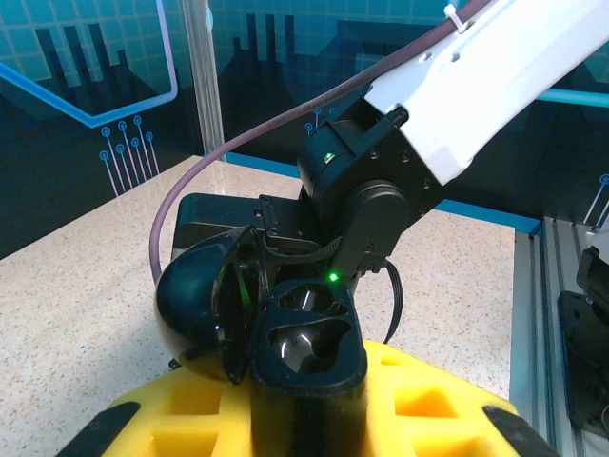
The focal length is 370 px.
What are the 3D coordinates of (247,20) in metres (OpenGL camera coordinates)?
(-0.113, 0.414, -0.734)

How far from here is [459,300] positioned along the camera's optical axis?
1.602 feet

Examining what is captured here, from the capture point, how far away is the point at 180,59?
77.9cm

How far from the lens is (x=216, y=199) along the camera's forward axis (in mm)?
224

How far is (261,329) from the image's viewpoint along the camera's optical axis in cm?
7.4

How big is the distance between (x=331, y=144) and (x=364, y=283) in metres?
0.34

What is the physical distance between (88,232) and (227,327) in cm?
65.4

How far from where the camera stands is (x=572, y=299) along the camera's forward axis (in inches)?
18.80

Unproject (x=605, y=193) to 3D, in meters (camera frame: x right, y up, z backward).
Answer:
(0.494, 0.056, -0.600)

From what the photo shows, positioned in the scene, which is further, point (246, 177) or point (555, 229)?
point (246, 177)

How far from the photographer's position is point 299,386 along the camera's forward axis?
58mm

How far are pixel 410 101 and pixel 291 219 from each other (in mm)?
94

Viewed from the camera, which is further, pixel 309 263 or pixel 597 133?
pixel 597 133

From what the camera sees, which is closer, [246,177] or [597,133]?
[597,133]

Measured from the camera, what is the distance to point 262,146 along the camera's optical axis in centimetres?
87.7

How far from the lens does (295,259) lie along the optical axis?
0.21m

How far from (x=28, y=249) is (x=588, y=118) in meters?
0.90
